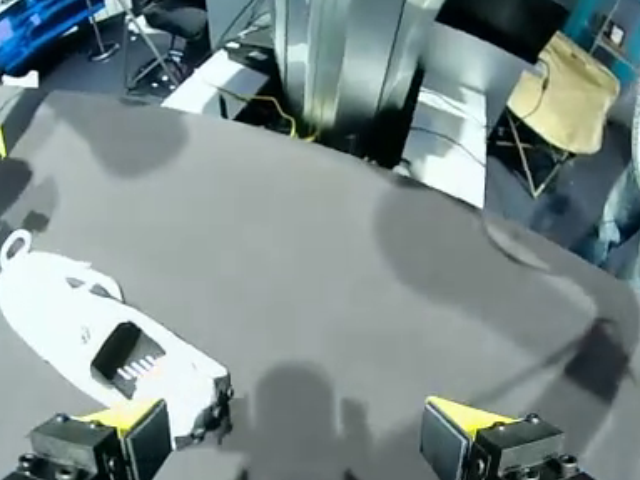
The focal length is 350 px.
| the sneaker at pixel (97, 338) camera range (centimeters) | 21.8 |
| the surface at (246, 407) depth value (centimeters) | 29.0 |
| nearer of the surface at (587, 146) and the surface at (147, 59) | surface at (587, 146) |
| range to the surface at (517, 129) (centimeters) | 157.4 |
